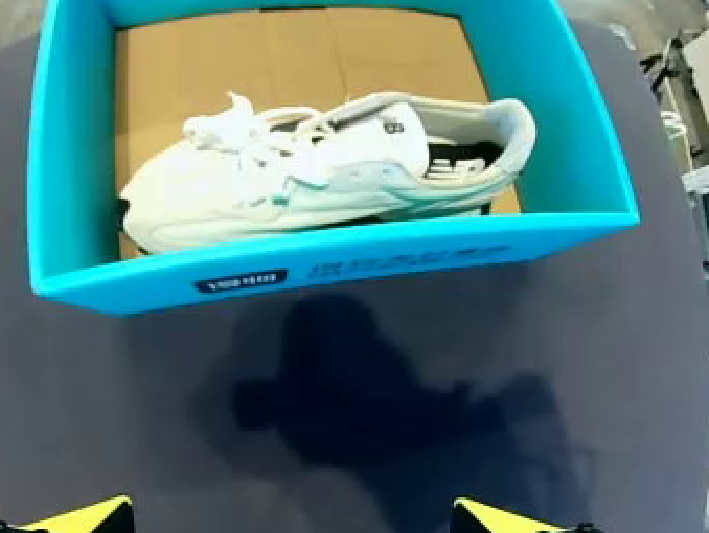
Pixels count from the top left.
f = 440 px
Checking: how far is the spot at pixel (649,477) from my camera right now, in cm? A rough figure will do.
Maybe 39 cm.
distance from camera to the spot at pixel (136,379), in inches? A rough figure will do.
It's 12 in away.
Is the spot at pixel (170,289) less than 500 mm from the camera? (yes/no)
Yes.
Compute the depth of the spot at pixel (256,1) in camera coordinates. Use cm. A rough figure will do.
Its depth is about 37 cm.
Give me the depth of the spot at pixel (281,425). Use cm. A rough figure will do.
Somewhere near 32 cm.
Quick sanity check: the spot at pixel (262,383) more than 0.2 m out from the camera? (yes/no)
Yes.
